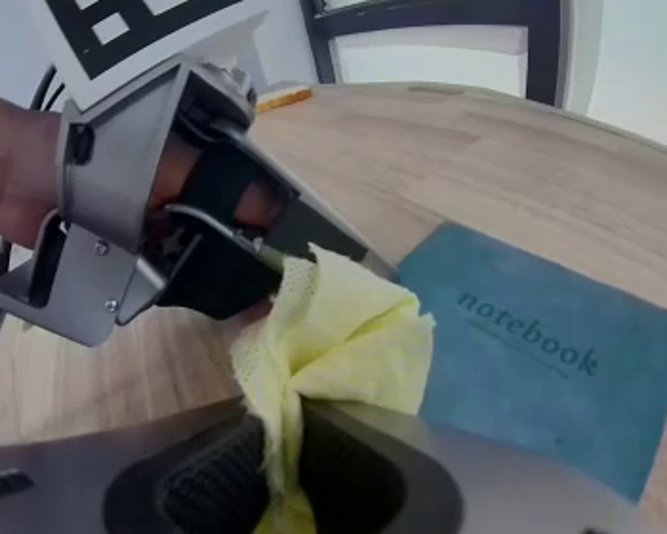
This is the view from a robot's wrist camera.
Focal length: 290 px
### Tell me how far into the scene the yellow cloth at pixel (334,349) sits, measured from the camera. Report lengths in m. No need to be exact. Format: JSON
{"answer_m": 0.11}

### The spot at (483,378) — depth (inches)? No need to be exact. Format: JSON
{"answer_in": 4}

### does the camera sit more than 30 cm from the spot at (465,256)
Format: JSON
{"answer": false}

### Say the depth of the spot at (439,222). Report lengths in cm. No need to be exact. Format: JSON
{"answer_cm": 20}

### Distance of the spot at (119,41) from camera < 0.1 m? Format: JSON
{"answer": true}

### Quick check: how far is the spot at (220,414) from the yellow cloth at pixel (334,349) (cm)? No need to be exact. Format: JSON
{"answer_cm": 5}

